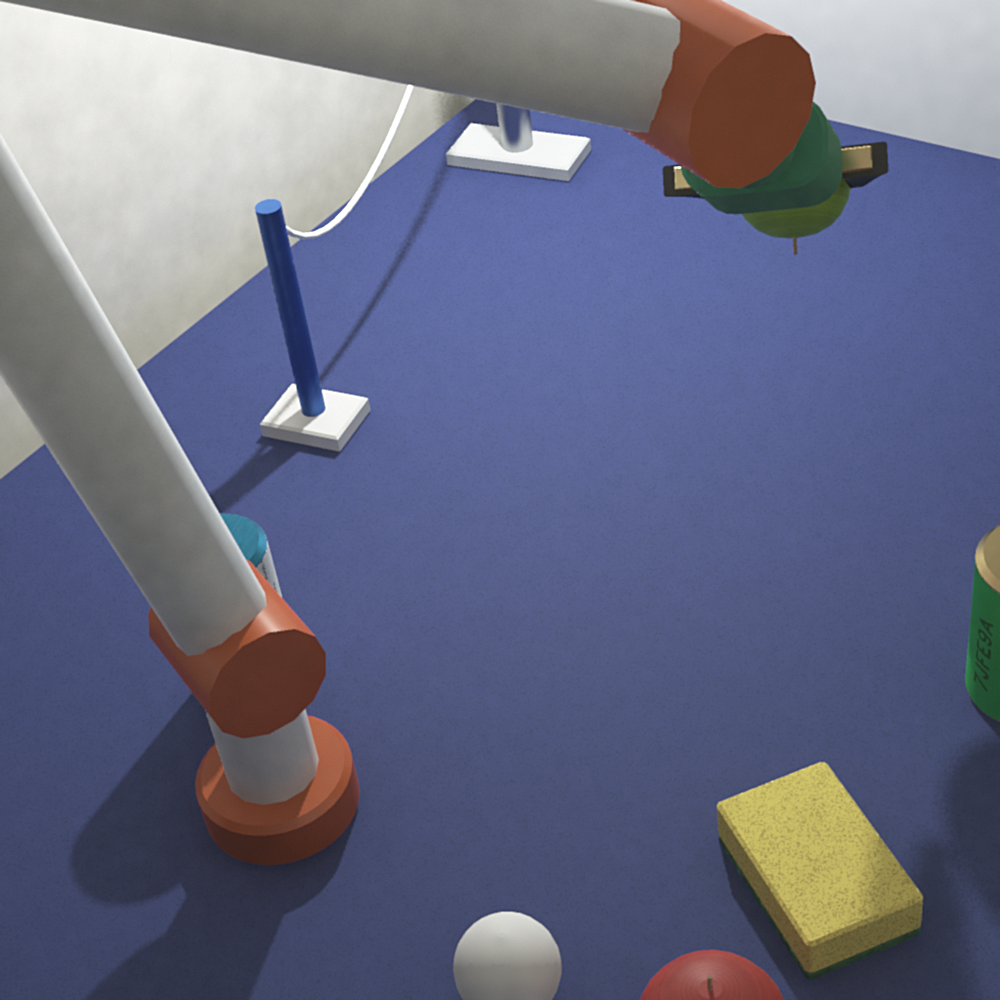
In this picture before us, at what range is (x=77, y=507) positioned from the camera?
52.55 inches

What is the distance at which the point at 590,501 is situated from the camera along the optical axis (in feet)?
4.192

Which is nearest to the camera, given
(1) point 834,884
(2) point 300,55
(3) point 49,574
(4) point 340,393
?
(2) point 300,55

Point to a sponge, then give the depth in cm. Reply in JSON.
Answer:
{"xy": [819, 870], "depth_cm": 98.3}

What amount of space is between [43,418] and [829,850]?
473 millimetres

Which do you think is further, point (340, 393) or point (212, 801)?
point (340, 393)

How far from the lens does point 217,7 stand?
2.360 feet

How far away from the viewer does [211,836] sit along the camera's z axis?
108.2 cm

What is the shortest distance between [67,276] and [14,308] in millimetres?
29

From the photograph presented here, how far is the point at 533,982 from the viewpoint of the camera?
0.939 metres

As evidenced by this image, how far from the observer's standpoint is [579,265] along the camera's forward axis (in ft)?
4.915

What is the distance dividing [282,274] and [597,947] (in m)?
0.528

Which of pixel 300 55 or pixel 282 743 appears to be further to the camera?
pixel 282 743

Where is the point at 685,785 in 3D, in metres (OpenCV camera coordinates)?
(0.109, 0.168, 1.079)

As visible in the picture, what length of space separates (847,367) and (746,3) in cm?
41.8

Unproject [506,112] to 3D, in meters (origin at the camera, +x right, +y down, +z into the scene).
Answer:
(0.006, -0.335, 1.589)

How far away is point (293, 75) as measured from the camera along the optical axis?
157.2 centimetres

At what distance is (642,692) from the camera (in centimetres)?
113.8
